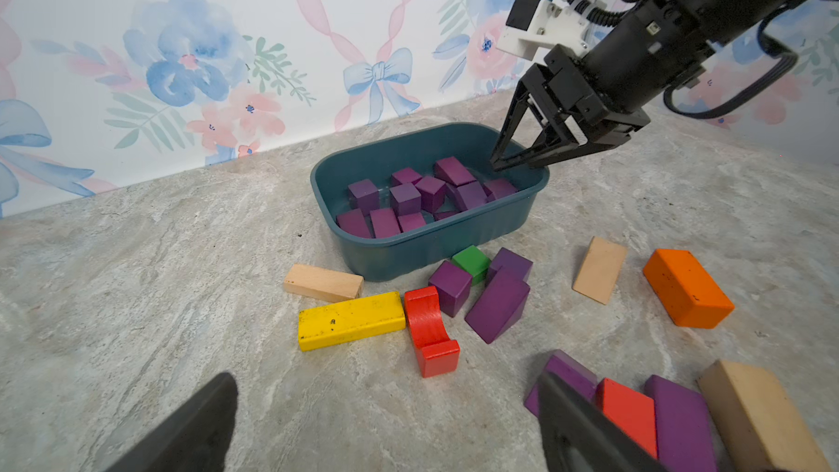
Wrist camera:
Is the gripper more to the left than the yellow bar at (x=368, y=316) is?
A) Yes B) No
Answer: B
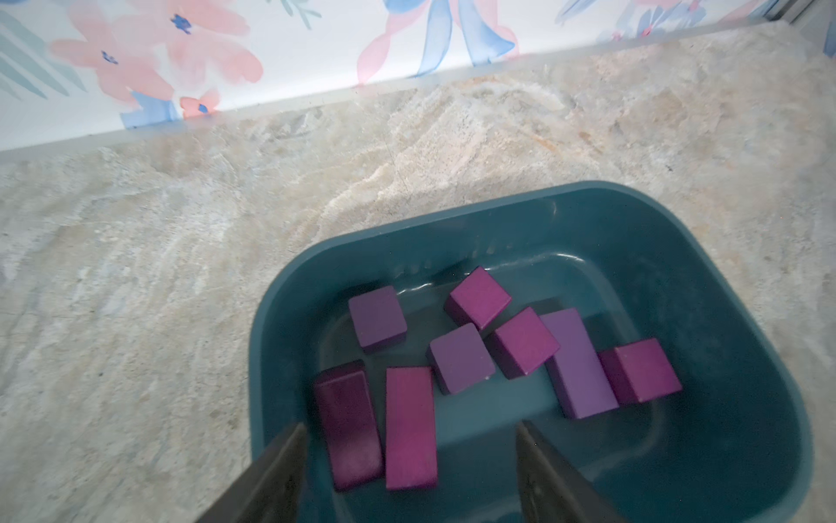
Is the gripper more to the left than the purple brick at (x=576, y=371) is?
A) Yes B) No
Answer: A
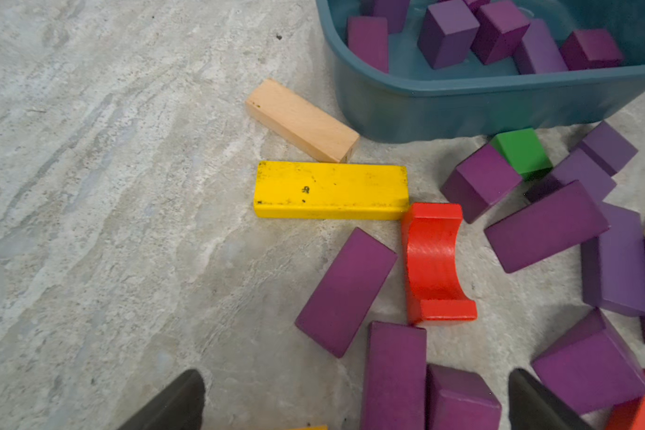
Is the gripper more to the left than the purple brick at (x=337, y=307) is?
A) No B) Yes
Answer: A
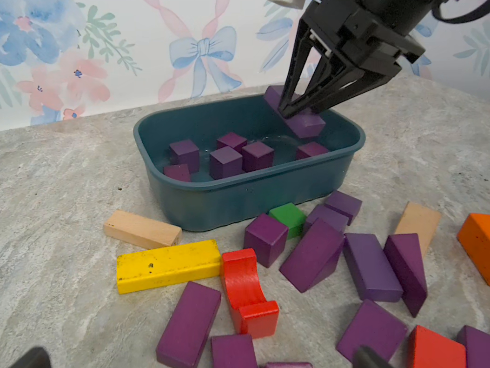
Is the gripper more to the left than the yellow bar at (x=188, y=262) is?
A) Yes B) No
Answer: B
